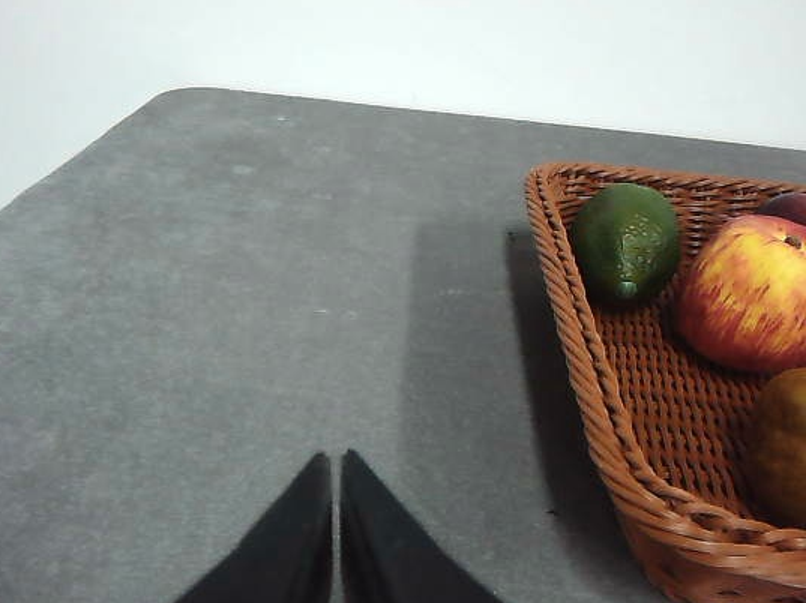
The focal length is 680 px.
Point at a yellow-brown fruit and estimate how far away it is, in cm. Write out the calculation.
Pixel: (784, 447)
Opposite edges: (774, 377), (774, 515)
Apparent span = 515 - 377 = 138 px
True span ~ 5.3 cm
Distance from the camera = focal length * true span / apparent span = 680 * 5.3 / 138 = 26.1 cm
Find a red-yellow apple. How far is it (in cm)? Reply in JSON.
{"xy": [746, 290], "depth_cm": 30.4}
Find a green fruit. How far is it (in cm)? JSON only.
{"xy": [626, 240], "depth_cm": 35.5}
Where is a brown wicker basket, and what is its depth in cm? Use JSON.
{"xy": [626, 459], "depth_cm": 21.0}
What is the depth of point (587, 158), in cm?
61.2
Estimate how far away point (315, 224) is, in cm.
46.3
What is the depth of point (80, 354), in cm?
32.7
